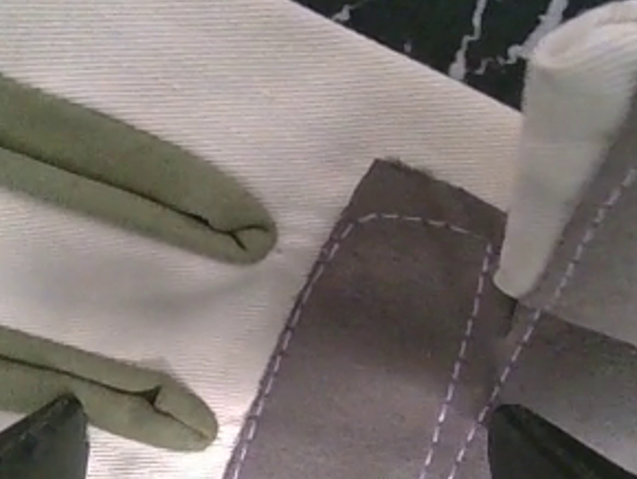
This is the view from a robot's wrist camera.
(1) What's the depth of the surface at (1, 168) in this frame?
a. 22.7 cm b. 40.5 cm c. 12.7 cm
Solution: c. 12.7 cm
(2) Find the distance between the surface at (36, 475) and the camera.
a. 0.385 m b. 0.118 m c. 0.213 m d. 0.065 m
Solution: b. 0.118 m
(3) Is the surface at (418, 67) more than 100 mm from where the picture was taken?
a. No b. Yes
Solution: b. Yes
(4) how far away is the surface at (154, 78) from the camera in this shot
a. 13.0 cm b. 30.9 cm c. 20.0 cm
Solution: a. 13.0 cm
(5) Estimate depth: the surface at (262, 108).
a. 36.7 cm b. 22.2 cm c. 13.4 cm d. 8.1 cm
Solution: c. 13.4 cm
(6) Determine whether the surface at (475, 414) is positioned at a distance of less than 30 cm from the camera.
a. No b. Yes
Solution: b. Yes
